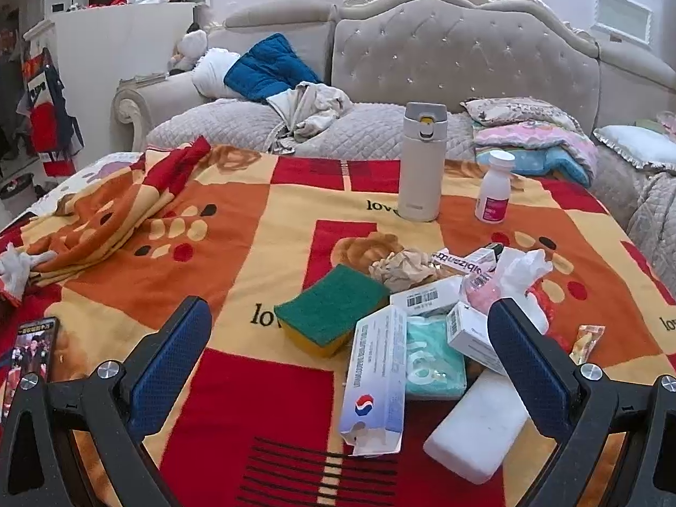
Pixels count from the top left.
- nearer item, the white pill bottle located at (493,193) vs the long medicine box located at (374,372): long medicine box
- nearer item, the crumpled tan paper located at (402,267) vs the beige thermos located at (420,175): crumpled tan paper
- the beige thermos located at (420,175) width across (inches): 2.4
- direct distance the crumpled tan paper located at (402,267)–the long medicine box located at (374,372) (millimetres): 111
